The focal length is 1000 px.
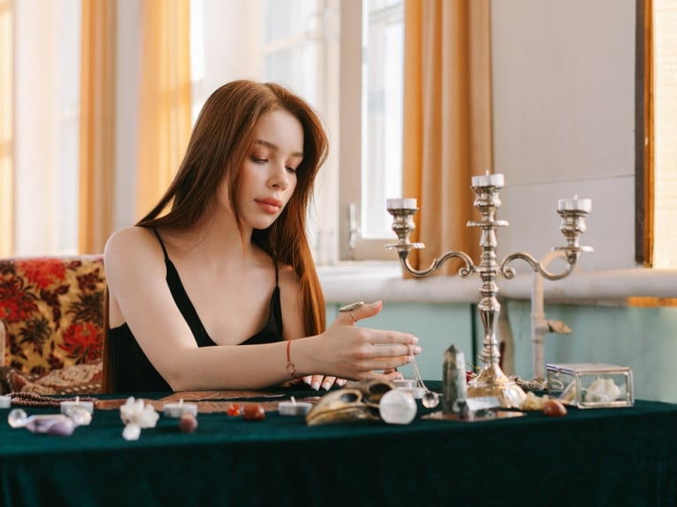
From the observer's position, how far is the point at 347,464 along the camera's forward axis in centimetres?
114

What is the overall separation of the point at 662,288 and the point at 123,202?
134 inches

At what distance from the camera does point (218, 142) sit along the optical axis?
191 centimetres

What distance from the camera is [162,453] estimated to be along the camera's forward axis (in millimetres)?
1047

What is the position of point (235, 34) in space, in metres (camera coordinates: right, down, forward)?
(-0.48, -1.03, 4.65)

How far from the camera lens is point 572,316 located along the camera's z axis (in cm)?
273

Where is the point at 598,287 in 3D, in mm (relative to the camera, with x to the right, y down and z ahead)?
(652, 85, 2521)

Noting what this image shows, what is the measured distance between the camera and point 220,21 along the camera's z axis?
465cm

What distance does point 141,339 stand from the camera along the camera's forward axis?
1815mm

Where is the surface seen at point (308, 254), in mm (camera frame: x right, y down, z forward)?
(-65, 3, 2183)

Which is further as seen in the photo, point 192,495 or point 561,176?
point 561,176

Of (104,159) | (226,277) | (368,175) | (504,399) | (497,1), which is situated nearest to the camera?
(504,399)

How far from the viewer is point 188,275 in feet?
6.54

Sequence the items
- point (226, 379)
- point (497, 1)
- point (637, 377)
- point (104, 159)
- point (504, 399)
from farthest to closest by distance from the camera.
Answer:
1. point (104, 159)
2. point (497, 1)
3. point (637, 377)
4. point (226, 379)
5. point (504, 399)

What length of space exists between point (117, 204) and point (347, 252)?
1.98m

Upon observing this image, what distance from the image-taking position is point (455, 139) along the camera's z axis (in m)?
3.01

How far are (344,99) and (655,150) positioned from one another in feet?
4.93

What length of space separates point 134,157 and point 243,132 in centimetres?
329

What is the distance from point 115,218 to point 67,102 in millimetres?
1159

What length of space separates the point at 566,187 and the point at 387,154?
3.36 ft

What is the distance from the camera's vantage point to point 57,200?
19.8 feet

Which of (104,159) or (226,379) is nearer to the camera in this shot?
(226,379)
